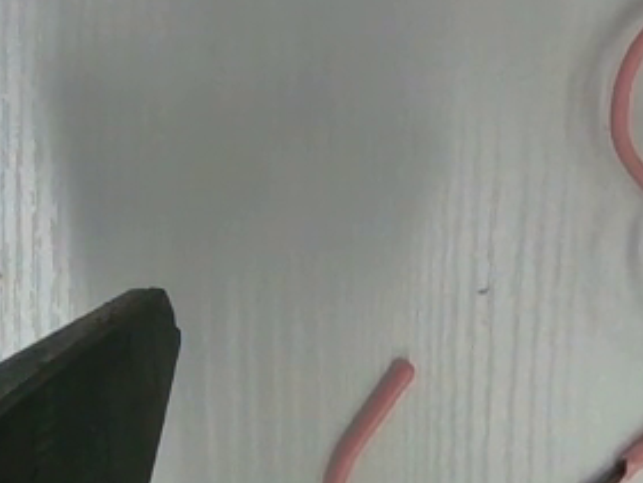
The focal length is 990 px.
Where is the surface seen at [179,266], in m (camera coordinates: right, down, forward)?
(-0.030, 0.005, 0.222)

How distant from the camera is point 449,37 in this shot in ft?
0.71

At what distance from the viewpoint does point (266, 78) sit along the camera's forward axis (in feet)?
0.70

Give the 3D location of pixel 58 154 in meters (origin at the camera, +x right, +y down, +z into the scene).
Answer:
(-0.053, -0.018, 0.214)

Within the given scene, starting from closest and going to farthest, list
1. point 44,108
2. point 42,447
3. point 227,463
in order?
point 42,447, point 44,108, point 227,463

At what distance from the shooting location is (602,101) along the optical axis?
8.83 inches

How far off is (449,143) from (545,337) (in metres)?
0.05

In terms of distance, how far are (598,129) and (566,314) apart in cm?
4.5

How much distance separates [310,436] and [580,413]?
0.217ft

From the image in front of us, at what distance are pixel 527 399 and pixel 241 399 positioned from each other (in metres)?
0.07

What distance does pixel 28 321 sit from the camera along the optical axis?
0.723 feet

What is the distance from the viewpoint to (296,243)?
223 millimetres

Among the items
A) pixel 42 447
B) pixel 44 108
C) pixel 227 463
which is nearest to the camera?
pixel 42 447

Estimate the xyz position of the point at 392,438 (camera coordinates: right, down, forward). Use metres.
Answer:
(0.018, 0.046, 0.236)

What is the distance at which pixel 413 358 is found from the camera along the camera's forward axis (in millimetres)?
232

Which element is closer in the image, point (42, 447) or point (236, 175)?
point (42, 447)

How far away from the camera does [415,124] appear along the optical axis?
0.724 feet

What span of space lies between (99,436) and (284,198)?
0.339 ft

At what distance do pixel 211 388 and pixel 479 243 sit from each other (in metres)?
0.07

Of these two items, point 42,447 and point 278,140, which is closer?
point 42,447

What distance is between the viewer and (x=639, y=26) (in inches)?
8.71

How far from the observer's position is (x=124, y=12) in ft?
0.69

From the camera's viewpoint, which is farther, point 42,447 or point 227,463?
point 227,463
